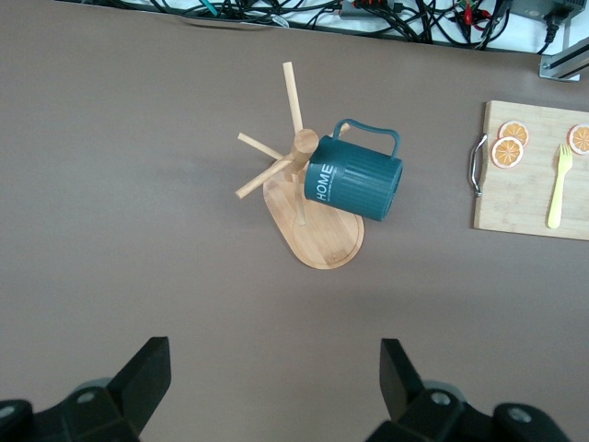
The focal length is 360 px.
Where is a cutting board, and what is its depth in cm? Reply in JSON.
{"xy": [513, 203], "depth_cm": 65.7}
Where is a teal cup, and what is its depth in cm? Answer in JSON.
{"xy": [352, 179], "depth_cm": 38.4}
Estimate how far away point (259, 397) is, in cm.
64.2
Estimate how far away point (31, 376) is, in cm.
60.9
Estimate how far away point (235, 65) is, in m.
0.627
